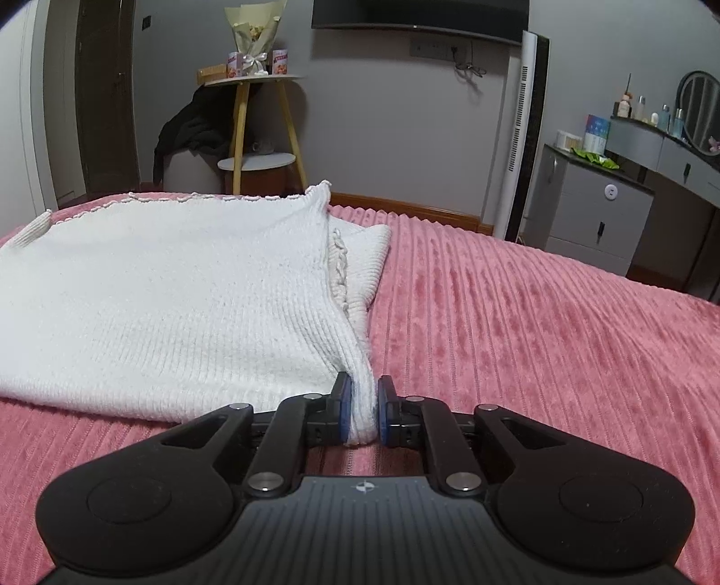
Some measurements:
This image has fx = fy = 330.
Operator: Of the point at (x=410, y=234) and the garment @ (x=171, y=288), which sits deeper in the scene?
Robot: point at (x=410, y=234)
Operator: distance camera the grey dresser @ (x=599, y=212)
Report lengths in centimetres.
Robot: 97.5
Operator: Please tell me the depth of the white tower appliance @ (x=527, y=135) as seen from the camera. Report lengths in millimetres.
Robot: 1058
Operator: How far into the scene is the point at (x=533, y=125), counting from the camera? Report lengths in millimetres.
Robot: 1028
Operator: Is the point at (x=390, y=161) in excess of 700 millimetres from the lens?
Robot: Yes.
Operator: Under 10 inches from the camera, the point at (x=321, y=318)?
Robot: Yes.
